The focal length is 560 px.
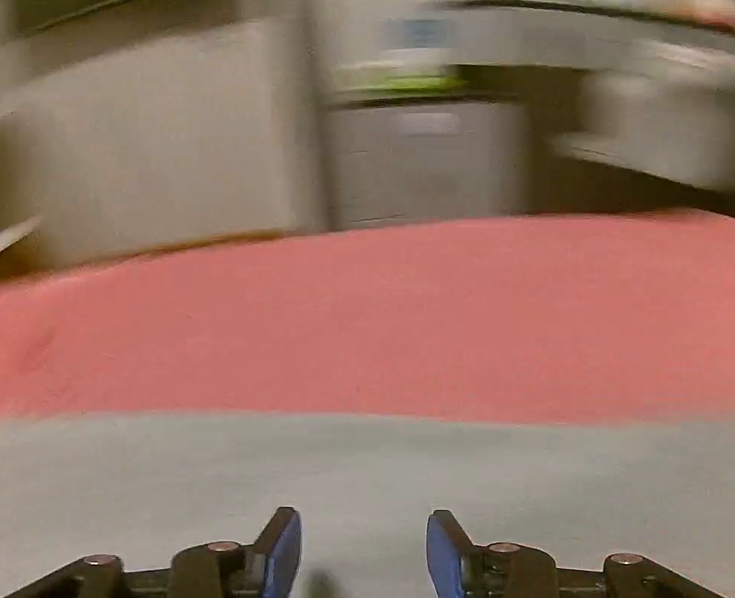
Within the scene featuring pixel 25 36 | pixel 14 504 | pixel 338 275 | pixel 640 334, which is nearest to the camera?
pixel 14 504

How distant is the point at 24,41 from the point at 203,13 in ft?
2.404

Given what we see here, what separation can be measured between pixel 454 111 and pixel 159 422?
4.230 feet

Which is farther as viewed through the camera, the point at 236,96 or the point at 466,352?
the point at 236,96

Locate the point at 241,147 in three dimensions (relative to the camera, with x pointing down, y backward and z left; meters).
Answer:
(-0.546, -1.899, 0.441)

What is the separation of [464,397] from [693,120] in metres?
1.189

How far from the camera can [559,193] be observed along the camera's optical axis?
4.846ft

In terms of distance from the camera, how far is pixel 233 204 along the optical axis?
78.02 inches

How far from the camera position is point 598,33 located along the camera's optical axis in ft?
4.103

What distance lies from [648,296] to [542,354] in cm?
11.0

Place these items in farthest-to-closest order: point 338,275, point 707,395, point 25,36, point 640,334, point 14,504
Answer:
point 25,36
point 338,275
point 640,334
point 707,395
point 14,504

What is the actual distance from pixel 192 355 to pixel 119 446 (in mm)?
115

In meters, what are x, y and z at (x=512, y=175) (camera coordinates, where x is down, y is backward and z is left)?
(-0.335, -1.424, -0.381)

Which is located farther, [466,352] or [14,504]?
[466,352]

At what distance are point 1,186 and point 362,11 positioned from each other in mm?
1561

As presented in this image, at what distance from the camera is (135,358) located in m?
0.324

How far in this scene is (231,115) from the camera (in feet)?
6.081

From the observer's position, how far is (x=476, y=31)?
129.4cm

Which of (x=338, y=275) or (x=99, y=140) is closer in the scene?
(x=338, y=275)

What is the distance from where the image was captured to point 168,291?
16.18 inches

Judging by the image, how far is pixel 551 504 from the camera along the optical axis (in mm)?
177

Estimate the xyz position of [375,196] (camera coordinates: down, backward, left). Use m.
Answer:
(-0.273, -1.460, -0.020)

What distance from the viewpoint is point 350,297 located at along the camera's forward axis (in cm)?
36.9
